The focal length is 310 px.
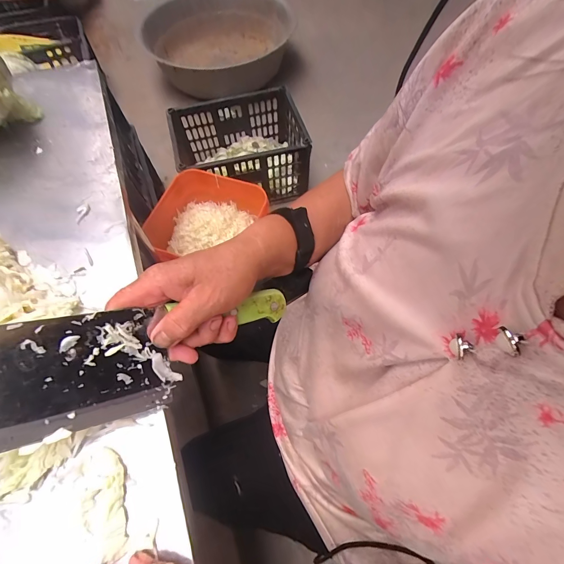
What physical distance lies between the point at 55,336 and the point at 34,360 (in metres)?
0.020

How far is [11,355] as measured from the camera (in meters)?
0.205

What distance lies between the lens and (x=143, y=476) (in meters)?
0.249

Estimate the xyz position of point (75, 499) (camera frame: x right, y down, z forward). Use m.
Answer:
(-0.156, 0.165, 0.238)

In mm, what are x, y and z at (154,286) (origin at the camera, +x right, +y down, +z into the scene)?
(-95, 3, 234)

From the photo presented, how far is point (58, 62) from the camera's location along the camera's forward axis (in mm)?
928

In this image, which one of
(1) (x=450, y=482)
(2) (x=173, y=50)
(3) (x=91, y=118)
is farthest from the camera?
(2) (x=173, y=50)

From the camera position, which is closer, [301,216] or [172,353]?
[172,353]

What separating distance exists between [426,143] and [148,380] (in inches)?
11.08

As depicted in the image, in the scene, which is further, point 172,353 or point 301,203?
point 301,203

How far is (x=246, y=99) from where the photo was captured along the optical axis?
1.222 metres

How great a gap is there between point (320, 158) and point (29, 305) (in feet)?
4.672

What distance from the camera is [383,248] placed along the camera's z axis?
255 mm

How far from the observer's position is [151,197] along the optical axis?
110.6 centimetres

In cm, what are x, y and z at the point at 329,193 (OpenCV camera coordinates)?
(5.3, -9.8, 34.6)

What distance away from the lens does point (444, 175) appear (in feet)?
0.685

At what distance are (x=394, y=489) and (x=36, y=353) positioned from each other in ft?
0.886

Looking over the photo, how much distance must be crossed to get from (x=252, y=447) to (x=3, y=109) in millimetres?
612

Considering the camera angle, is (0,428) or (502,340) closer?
(502,340)

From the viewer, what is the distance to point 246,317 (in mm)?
285

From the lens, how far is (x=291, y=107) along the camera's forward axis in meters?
1.224

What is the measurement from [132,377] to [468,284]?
24.4cm

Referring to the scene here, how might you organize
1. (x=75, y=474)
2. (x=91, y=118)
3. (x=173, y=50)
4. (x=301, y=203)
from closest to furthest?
(x=75, y=474)
(x=301, y=203)
(x=91, y=118)
(x=173, y=50)
